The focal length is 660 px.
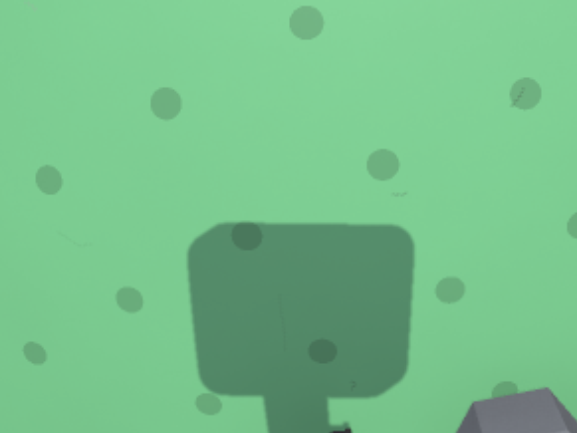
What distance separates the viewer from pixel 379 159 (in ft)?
0.418

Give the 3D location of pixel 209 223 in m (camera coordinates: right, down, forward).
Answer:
(-0.016, 0.001, 0.135)

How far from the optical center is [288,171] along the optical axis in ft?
0.426

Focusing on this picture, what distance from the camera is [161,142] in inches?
5.11

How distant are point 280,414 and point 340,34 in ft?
0.286

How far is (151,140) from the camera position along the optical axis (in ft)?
0.426

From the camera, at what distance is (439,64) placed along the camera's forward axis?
120 millimetres

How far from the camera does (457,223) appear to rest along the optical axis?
131 millimetres

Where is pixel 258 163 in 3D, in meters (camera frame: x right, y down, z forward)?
(-0.006, -0.010, 0.130)

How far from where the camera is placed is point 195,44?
0.123 m

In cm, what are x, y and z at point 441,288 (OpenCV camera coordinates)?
(3.2, 1.5, 13.6)

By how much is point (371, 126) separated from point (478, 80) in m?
0.023

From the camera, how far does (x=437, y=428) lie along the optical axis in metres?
0.149

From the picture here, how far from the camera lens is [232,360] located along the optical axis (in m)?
0.146
